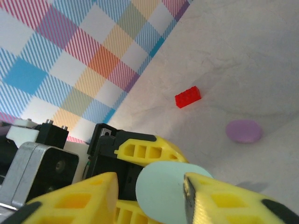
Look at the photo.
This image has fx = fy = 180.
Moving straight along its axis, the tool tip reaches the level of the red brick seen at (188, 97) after 36.4 cm.
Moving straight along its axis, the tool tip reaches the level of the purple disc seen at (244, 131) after 21.9 cm.
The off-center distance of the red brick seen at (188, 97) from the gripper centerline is 9.9 cm to the right.
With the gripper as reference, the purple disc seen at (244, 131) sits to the right.
